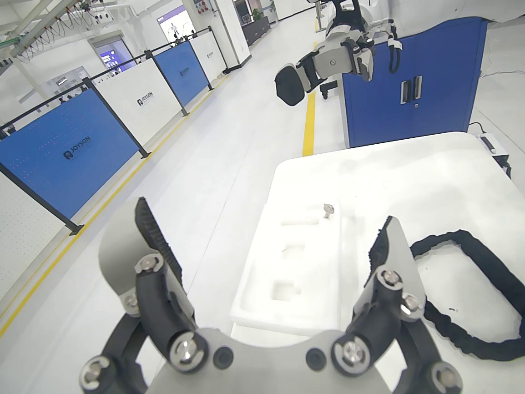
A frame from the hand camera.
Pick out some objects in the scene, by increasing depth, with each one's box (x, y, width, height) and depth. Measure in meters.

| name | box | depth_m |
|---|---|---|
| small metal part | [332, 337, 38, 39] | 0.055 |
| small metal part | [170, 332, 34, 40] | 0.055 |
| small metal part | [213, 346, 21, 24] | 0.057 |
| small metal part | [306, 348, 21, 24] | 0.057 |
| small metal part | [80, 355, 30, 35] | 0.060 |
| small metal part | [403, 293, 17, 20] | 0.076 |
| small metal part | [134, 253, 30, 21] | 0.079 |
| white foam tray | [231, 199, 110, 136] | 0.428 |
| blue metal cabinet | [343, 18, 144, 129] | 1.014 |
| white barrier panel | [96, 59, 85, 86] | 3.237 |
| blue barrier panel | [155, 42, 54, 64] | 4.072 |
| white barrier panel | [189, 32, 38, 49] | 4.816 |
| display screen | [100, 50, 26, 21] | 5.252 |

